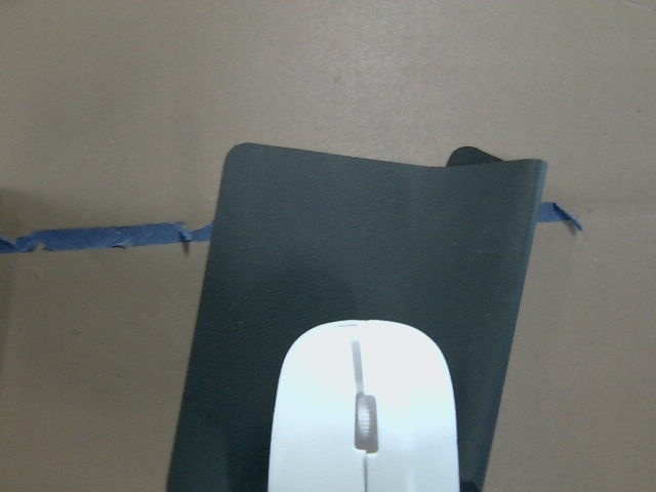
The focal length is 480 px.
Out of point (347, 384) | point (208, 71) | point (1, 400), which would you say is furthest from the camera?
point (208, 71)

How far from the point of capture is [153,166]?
0.739 ft

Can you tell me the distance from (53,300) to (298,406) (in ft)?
0.43

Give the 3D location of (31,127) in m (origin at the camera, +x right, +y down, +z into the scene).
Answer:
(-0.141, -0.057, 0.225)

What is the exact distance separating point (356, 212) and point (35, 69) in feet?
0.56

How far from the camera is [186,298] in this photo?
21.3cm

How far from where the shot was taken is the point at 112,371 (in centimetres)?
20.4

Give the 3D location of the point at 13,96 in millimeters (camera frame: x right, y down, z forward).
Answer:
(-151, -73, 228)

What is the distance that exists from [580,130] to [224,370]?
21.3 cm

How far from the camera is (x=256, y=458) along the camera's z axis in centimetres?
20.1

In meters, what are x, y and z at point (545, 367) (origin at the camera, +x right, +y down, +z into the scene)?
(0.100, 0.055, 0.219)

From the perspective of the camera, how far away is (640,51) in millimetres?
260

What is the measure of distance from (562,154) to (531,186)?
2.7 centimetres

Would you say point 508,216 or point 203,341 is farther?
point 508,216

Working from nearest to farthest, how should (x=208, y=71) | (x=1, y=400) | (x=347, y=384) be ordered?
(x=347, y=384), (x=1, y=400), (x=208, y=71)

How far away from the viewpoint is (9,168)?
8.66 inches

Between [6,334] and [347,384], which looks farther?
[6,334]

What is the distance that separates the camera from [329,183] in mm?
229

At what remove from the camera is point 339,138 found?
0.772ft

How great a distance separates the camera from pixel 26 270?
8.29 inches

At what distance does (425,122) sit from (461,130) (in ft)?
0.06

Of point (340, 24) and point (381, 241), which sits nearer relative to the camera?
point (381, 241)

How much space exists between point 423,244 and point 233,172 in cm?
9.7
